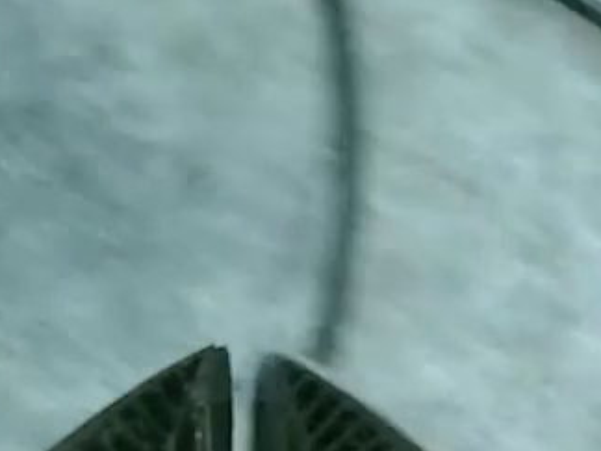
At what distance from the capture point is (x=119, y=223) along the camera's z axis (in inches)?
6.17

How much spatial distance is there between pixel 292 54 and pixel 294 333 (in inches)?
2.03

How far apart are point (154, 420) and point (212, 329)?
0.048 metres

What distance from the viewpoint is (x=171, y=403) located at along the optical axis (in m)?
0.115

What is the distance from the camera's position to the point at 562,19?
14.7cm

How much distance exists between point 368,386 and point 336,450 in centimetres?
5.2

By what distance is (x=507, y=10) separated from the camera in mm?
147

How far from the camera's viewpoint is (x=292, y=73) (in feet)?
0.494

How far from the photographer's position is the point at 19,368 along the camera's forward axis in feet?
0.533

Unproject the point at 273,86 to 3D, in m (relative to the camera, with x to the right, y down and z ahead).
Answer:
(-0.005, -0.025, 0.151)

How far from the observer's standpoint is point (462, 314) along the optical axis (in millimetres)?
155

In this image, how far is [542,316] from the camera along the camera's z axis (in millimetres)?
155

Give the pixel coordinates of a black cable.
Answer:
(345, 143)

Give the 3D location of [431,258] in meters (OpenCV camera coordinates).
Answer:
(0.024, 0.006, 0.154)

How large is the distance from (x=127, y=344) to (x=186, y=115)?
0.148 ft
